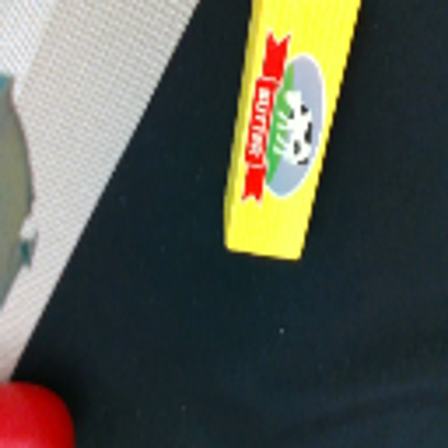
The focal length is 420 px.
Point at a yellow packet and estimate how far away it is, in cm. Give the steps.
Location: (299, 50)
Edge pixels: (240, 118), (327, 130)
Apparent size = √((327 − 240)² + (130 − 118)²) = 88 px
Physical size ≈ 3.4 cm
Distance from the camera = focal length × physical size / apparent size = 420 × 3.4 / 88 = 16.2 cm
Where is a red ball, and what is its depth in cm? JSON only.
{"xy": [33, 414], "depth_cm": 21.4}
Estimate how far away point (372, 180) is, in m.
0.195
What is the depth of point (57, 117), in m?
0.187
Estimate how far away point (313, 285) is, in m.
0.218
